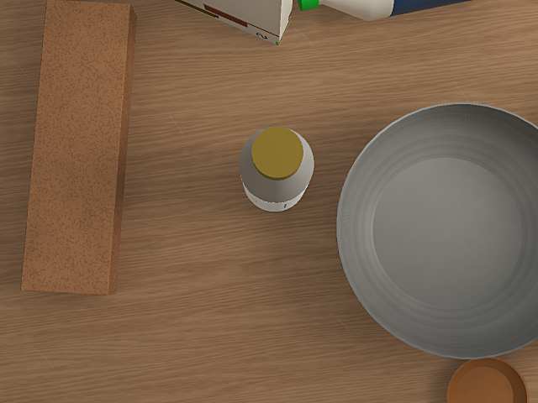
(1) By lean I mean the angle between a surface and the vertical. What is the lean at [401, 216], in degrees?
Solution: 90
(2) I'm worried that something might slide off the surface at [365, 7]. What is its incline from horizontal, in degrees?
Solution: 73
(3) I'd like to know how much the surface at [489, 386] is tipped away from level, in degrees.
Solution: 0
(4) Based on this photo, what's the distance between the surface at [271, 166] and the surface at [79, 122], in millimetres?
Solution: 192
